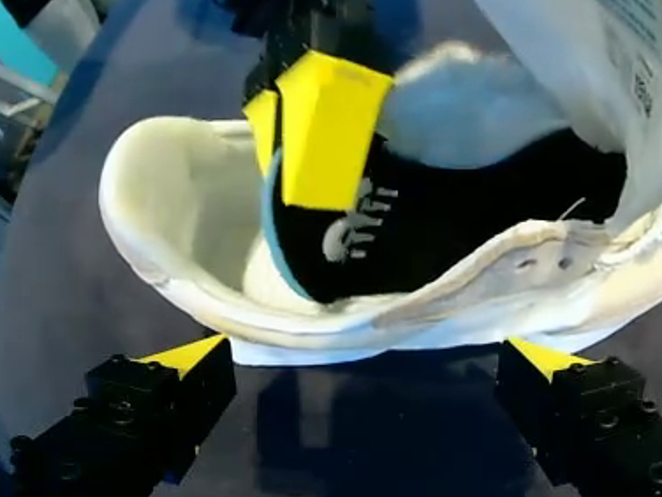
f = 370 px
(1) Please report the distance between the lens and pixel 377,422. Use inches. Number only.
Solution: 6.5
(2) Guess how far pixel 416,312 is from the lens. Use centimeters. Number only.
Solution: 9.0
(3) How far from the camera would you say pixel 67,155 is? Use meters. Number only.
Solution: 0.273
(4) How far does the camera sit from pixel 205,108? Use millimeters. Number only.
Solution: 252
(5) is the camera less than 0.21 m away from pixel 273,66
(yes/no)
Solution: yes
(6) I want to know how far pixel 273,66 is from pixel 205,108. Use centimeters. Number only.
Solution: 17.5
